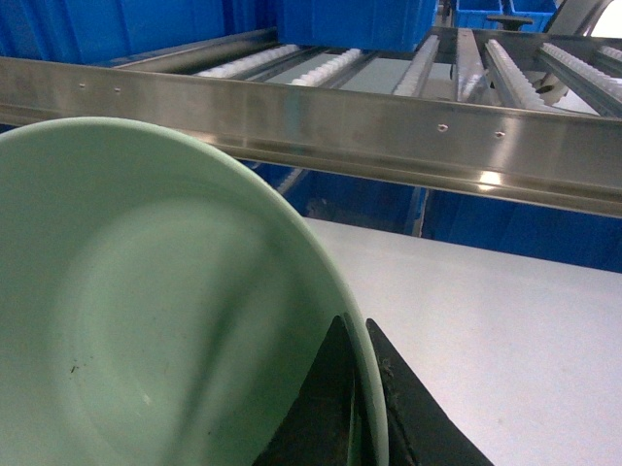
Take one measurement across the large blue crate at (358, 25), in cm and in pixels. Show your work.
Physical span ≈ 34.6 cm
Edges: (278, 25), (431, 25)
Span in the image = 431 - 278 = 153 px
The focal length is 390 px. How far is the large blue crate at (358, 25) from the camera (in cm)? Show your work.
Distance = focal length × physical span / span in the image = 390 × 34.6 / 153 = 88.2 cm
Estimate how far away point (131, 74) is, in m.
0.49
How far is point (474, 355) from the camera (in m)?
0.39
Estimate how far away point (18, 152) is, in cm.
7.8
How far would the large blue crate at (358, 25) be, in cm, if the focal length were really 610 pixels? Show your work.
Distance = focal length × physical span / span in the image = 610 × 34.6 / 153 = 137.9 cm
